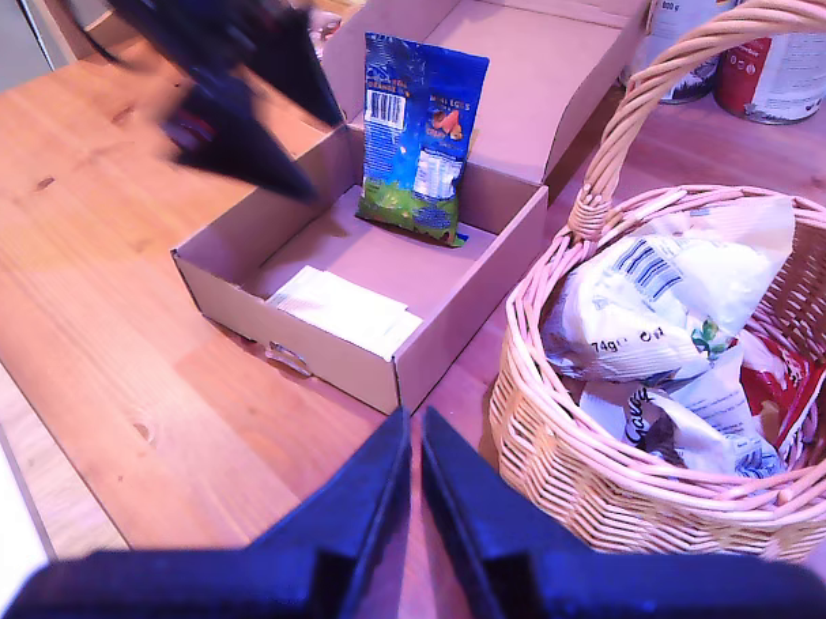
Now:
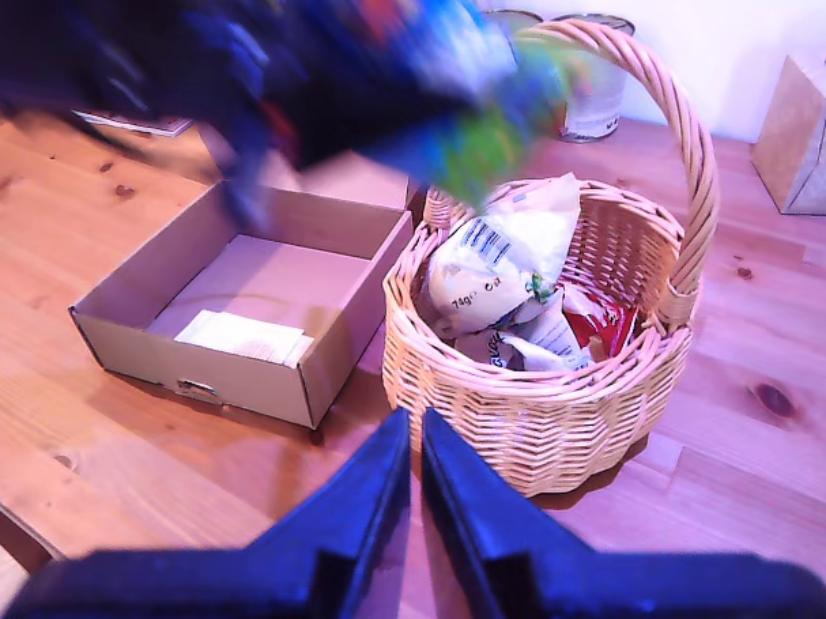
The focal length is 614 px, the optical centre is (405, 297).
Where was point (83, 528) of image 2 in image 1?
[149, 512]
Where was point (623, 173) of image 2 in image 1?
[820, 171]
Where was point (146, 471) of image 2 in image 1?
[220, 458]
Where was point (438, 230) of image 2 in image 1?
[585, 241]
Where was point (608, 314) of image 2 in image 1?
[790, 372]
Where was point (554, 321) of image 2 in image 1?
[726, 389]
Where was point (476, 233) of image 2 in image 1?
[637, 257]
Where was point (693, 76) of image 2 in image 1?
out of view
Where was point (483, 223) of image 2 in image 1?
[648, 247]
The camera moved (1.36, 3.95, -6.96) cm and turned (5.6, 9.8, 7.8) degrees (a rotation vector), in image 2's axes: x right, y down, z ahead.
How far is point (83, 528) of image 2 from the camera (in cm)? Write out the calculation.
In image 1: (149, 512)
Lens distortion: small
Corrected for the turn = (149, 512) rotated by (-5.6, -9.8, -7.8) degrees = (41, 651)
Shift in y = 651 - 528 = 123 px
Pixels from centre = 651 - 297 = 354 px
Depth = (focal length · move down - pixels from centre · move ahead) / shift = (614 · 3.95 - 354 · (-6.96)) / 123 = (2425.3 - (-2463.84)) / 123 = 4889.14 / 123 = 39.7 cm
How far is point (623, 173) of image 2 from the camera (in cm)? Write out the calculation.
In image 1: (820, 171)
Lens distortion: small
Corrected for the turn = (820, 171) rotated by (-5.6, -9.8, -7.8) degrees = (662, 198)
Shift in x = 662 - 623 = 39 px
Pixels from centre = 662 - 405 = 257 px
Depth = (focal length · move right - pixels from centre · move ahead) / shift = (614 · 1.36 - 257 · (-6.96)) / 39 = (835.04 - (-1788.72)) / 39 = 2623.76 / 39 = 67.3 cm
